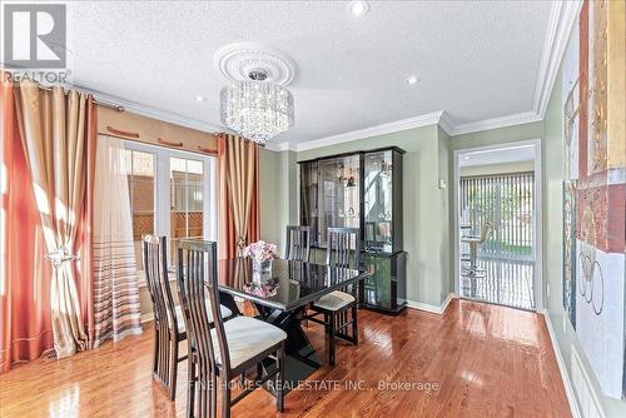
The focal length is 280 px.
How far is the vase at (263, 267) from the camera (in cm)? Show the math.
Edge pixels: (265, 259), (265, 280)
Actual size ≈ 18.9 cm
Size in pixels = 280 - 259 = 21 px
Depth = focal length × actual size / size in pixels = 280 × 18.9 / 21 = 252.0 cm
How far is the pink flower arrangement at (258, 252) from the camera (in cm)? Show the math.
Edge pixels: (243, 253), (277, 248)
Actual size ≈ 31.1 cm
Size in pixels = √((277 - 243)² + (253 - 248)²) = 34 px
Depth = focal length × actual size / size in pixels = 280 × 31.1 / 34 = 256.1 cm
